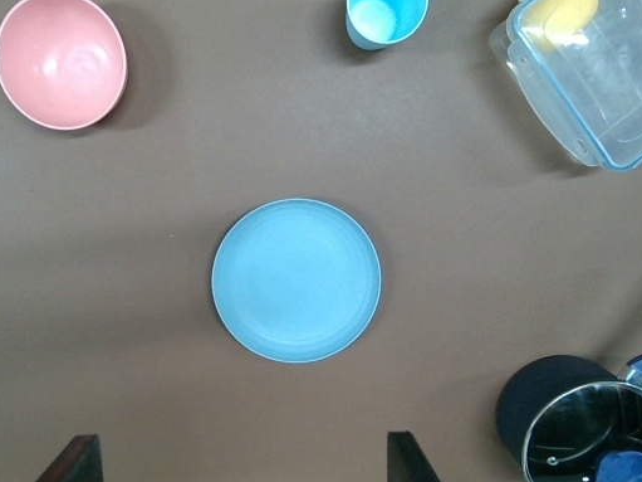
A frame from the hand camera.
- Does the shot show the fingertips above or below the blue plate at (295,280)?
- Below
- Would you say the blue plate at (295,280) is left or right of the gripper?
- Right
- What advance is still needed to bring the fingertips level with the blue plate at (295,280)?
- Approximately 430 mm
